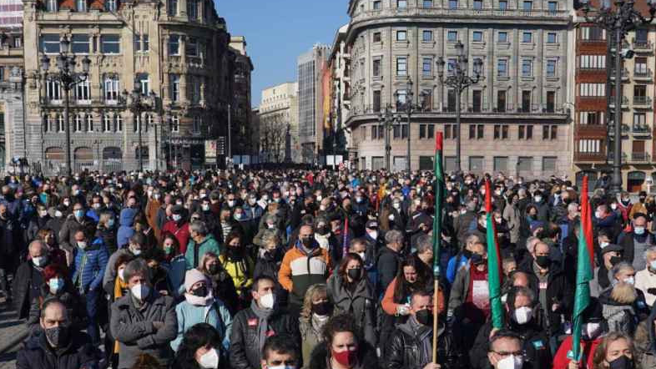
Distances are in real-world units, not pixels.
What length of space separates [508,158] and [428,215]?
5677 centimetres

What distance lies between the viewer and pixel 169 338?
589 cm

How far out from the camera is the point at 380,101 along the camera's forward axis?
66.6 meters

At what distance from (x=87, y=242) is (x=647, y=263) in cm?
664

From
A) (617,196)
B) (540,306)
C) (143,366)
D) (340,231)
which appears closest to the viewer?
(143,366)

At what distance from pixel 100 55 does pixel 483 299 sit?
63702 millimetres

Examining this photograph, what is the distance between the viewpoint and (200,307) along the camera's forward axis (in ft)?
19.7

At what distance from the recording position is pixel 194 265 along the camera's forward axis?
9330mm

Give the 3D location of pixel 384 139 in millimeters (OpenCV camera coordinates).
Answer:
(5422, -4380, 66903)

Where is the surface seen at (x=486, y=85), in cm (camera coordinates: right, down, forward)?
(1514, -947, 6649)

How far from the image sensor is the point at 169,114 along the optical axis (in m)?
64.9

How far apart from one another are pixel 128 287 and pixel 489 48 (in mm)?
63327

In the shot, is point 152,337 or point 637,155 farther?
point 637,155

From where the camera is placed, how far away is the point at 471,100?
66629 millimetres

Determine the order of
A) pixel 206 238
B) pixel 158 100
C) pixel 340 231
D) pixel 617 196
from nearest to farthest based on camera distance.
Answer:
1. pixel 206 238
2. pixel 340 231
3. pixel 617 196
4. pixel 158 100

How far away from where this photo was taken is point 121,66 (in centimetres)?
6532

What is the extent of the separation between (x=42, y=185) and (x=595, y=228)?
15.7 metres

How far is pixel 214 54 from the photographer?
69384mm

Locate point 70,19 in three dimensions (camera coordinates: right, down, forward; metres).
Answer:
(-23.99, -15.36, 64.57)

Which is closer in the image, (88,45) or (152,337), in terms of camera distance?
(152,337)

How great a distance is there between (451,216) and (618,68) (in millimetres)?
5751

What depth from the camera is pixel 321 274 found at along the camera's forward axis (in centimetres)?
793

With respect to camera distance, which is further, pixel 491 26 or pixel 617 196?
pixel 491 26
